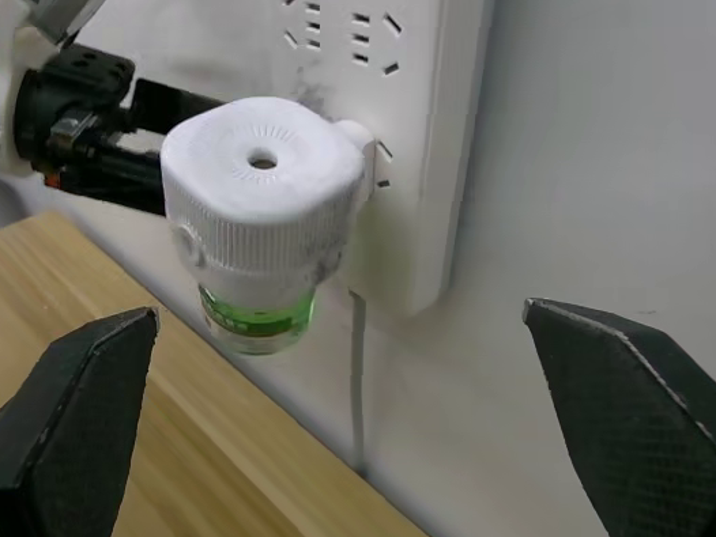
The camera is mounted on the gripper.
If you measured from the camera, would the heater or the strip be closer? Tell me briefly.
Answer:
The nearer one is the heater.
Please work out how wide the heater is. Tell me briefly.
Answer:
Best guess: 0.059 m.
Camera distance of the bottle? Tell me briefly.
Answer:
It's roughly 0.174 m from the lens.
